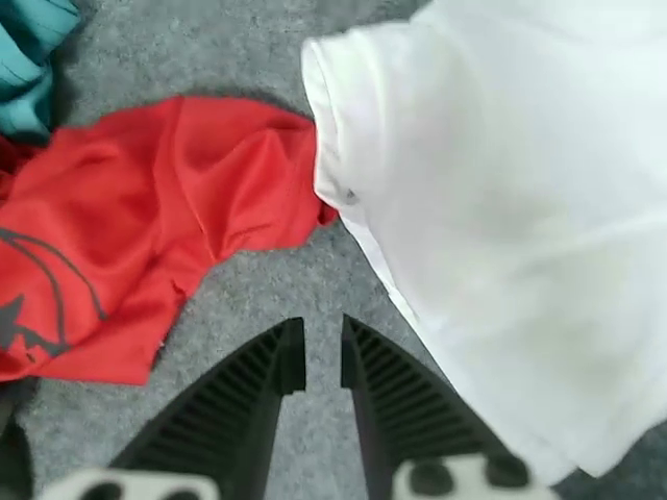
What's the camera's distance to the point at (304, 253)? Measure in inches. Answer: 9.0in or so.
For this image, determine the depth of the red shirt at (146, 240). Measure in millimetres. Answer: It's roughly 189mm from the lens.
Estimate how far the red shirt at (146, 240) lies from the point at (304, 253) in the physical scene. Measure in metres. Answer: Best guess: 0.073m.
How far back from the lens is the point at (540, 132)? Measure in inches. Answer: Estimated at 8.2in.
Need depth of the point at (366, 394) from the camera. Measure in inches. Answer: I'd estimate 3.9in.
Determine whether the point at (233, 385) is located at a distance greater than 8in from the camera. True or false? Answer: false
